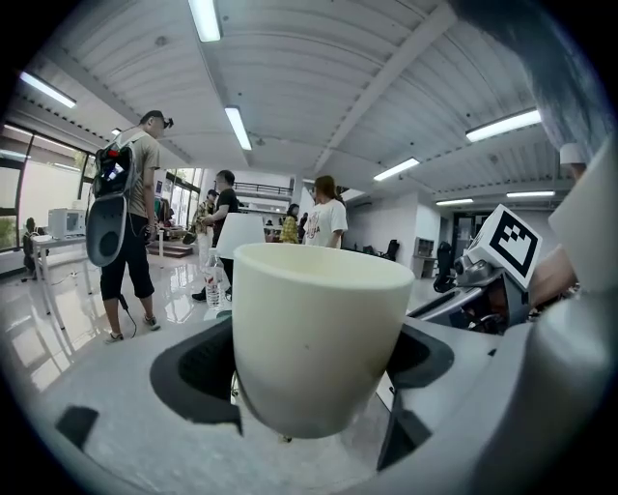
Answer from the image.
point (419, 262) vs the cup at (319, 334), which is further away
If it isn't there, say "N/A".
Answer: Point (419, 262)
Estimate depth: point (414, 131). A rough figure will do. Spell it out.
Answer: Six feet
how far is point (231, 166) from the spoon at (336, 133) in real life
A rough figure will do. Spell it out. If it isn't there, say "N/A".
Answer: N/A
